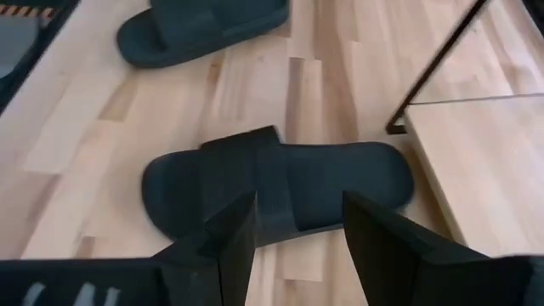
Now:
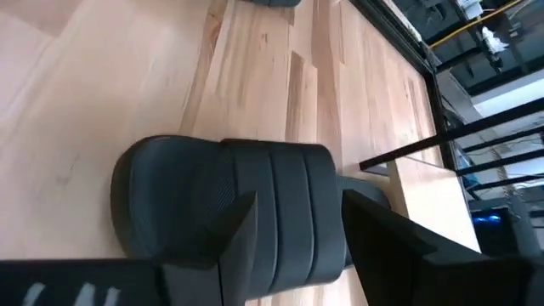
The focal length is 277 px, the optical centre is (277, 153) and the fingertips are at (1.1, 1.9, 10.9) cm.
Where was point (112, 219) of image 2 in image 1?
[150, 217]
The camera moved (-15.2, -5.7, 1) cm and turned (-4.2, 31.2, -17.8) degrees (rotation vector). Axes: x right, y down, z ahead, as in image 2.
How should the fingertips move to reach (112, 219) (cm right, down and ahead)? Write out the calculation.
Same point in image 1: (150, 217)
Lens distortion: small
With the camera's turn undone = (150, 217) rotated by (4.2, -31.2, 17.8) degrees = (-149, 128)
Shift in x = -149 − 112 = -261 px
Pixels from centre = -149 − 277 = -426 px
Depth = (focal length × move right − pixels from centre × move ahead) / shift = (277 × (-15.2) − (-426) × 1) / (-261) = (-4210.4 − (-426)) / (-261) = -3784.4 / (-261) = 14.5 cm
Right of the camera = (x − centre x) × depth / focal length = (112 − 277) × 14.5 / 277 = -8.6 cm
Down from the camera = (y − centre y) × depth / focal length = (219 − 153) × 14.5 / 277 = 3.5 cm
From the fingertips = (right, down, depth) − fingertips = (-8.6, 3.5, 14.5) − (1.1, 1.9, 10.9) = (-9.7, 1.6, 3.6) cm
Between the fingers? no
